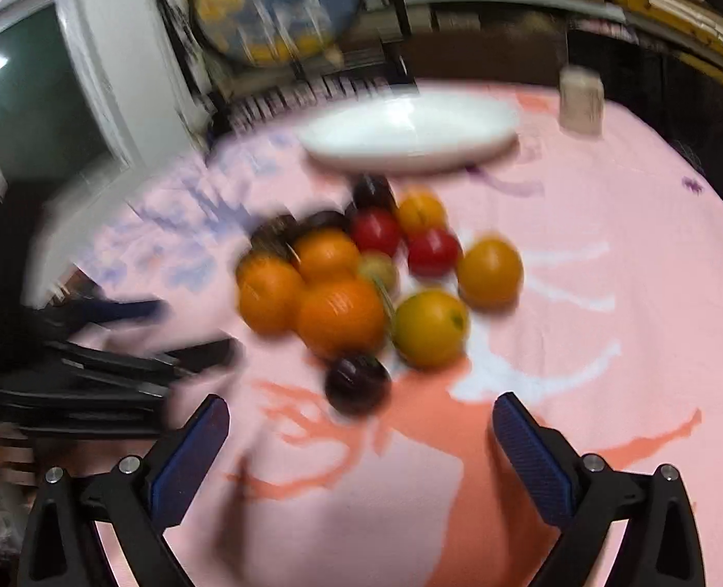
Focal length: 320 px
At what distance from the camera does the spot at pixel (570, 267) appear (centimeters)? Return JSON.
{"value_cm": 16.9}
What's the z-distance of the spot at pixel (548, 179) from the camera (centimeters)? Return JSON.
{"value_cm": 24.4}
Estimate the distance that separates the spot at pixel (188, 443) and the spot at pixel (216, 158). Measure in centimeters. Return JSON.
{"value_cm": 54.7}
